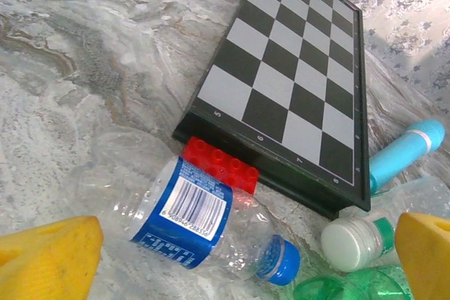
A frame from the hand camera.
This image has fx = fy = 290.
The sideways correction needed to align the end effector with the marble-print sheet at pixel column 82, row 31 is 5.6 in left.
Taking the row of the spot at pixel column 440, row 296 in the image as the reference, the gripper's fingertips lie above it.
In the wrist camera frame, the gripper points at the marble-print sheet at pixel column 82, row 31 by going up.
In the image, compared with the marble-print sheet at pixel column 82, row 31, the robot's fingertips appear lower.
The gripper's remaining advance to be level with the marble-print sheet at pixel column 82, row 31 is 7.4 in.
